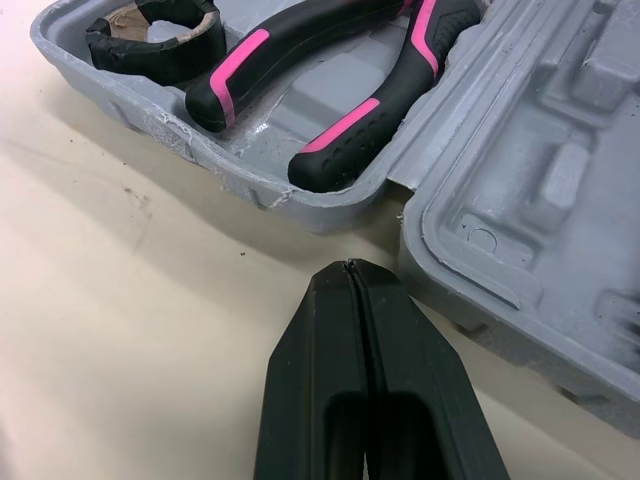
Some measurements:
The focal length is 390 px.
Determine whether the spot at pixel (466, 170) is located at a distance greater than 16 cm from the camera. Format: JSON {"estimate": false}
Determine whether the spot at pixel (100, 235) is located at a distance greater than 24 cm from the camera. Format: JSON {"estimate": false}
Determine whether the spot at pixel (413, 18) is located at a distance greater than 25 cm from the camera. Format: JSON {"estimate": false}
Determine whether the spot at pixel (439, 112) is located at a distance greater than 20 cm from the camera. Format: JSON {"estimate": false}
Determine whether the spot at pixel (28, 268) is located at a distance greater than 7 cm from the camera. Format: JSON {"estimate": true}
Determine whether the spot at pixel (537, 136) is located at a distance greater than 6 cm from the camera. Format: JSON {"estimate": true}
